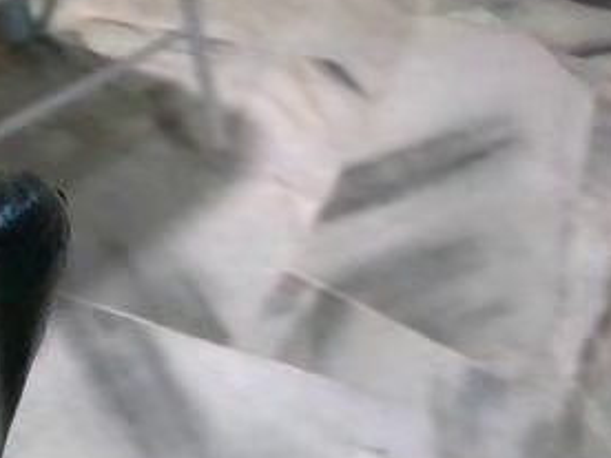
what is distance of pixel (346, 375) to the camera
100.5 cm

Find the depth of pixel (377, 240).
114.7 cm

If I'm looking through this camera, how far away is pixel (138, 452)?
92.7 cm

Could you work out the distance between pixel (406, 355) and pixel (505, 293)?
15.9 cm

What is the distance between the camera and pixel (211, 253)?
111.7 cm

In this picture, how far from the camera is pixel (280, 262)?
111.4 cm

